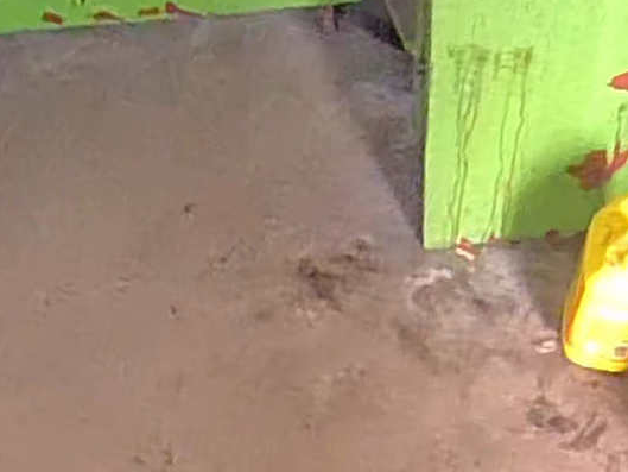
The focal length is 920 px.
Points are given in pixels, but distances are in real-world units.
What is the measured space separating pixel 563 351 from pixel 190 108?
0.909 meters

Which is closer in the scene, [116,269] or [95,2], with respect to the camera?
[116,269]

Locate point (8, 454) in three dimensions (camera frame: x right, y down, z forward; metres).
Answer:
(-0.483, 0.346, 1.436)

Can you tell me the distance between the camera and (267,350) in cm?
157.0

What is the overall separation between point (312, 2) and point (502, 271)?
0.862 meters

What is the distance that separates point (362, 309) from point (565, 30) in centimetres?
58.6

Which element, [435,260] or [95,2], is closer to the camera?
[435,260]

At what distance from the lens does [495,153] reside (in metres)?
1.661

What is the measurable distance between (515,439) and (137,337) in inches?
25.75

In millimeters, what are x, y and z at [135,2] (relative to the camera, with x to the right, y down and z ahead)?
(-415, -541, 2148)

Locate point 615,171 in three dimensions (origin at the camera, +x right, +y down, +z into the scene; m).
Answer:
(0.545, -0.116, 1.697)

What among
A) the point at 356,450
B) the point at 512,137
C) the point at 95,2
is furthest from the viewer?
the point at 95,2

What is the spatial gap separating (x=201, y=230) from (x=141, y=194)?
0.144 meters

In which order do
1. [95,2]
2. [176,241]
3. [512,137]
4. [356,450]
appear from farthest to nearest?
[95,2] → [176,241] → [512,137] → [356,450]

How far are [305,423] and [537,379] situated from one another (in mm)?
400

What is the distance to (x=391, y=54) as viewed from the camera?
6.570ft

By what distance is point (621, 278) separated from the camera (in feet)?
4.759

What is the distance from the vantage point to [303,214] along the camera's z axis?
6.073 ft

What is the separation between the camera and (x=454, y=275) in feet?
5.711

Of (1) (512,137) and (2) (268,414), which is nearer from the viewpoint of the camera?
(2) (268,414)

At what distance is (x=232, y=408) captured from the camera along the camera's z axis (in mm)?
1478

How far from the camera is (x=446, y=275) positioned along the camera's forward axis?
174.0 cm

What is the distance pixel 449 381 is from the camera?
1.568 metres
